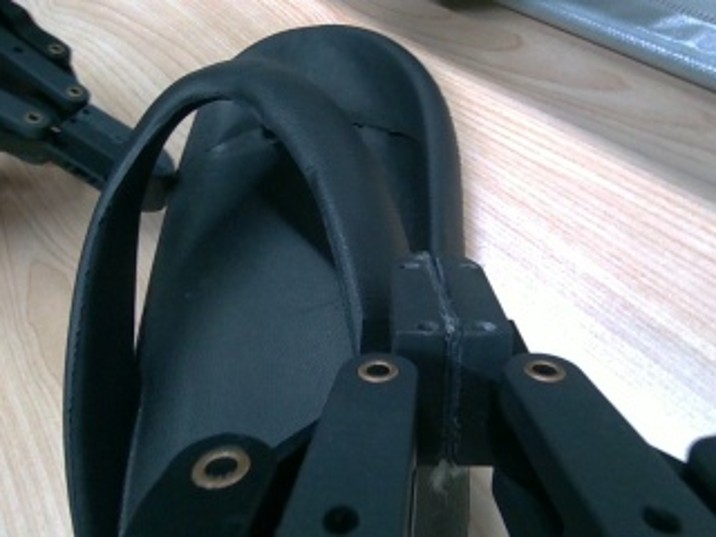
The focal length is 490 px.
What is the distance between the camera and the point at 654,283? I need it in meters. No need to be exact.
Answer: Around 0.14 meters.
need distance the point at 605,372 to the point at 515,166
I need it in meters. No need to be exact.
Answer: ~0.08 meters
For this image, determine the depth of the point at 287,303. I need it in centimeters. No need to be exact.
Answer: Its depth is about 17 centimeters.
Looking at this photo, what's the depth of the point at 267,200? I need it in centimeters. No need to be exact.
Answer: Looks like 19 centimeters.
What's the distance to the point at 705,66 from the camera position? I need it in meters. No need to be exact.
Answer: About 0.16 meters from the camera.
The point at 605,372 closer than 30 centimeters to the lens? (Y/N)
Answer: Y
